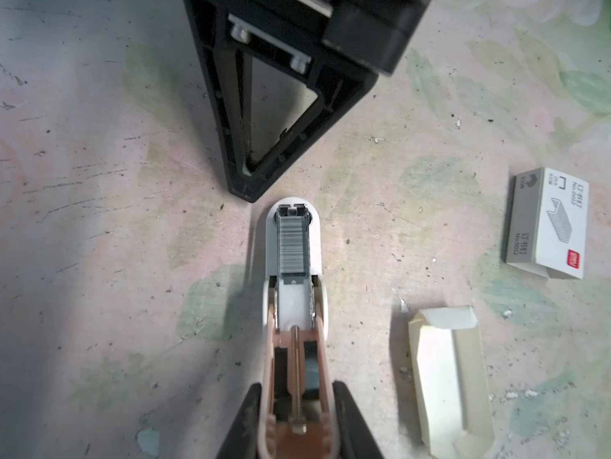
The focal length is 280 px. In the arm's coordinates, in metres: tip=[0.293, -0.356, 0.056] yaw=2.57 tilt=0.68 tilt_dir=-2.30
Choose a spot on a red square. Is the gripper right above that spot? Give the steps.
Red square: at (572, 261)
Going straight down, the gripper lands at: (293, 395)
Gap right in the image ≈ 0.158 m
Gap up in the image ≈ 0.047 m
Image right, in the arm's axes = (cos(yaw), sin(yaw)) = (cos(2.57), sin(2.57)) = (-0.841, 0.541)
Image up, in the arm's axes = (-sin(yaw), cos(yaw)) = (-0.541, -0.841)
Move = gap right · image right + gap up · image up = 0.158 · (-0.841, 0.541) + 0.047 · (-0.541, -0.841) = (-0.158, 0.046) m
Target = tip + move = (0.293, -0.356) + (-0.158, 0.046) = (0.135, -0.310) m
Length of the move = √((-0.158)² + 0.046²) = 0.165 m
Lined up (within 0.02 m)? 0.165 ≥ 0.02, so no
